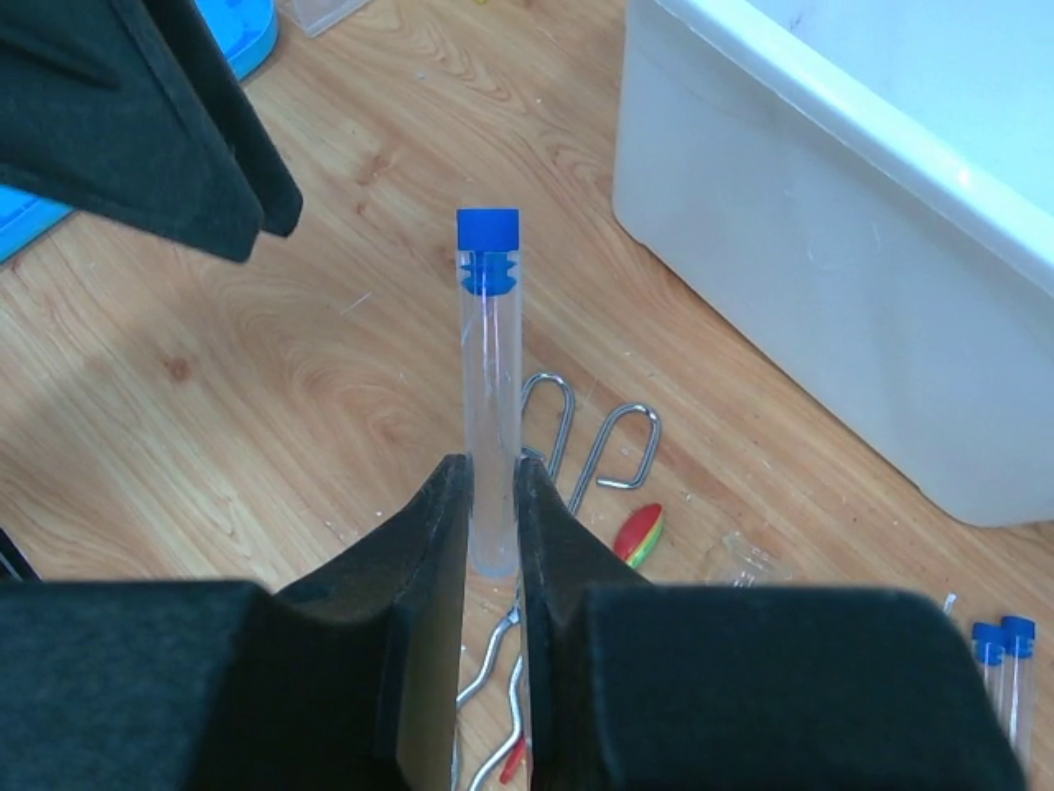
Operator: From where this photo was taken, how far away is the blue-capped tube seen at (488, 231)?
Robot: approximately 125mm
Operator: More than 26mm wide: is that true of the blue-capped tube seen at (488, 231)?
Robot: no
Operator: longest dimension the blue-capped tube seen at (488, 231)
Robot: approximately 82mm
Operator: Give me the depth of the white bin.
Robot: approximately 220mm
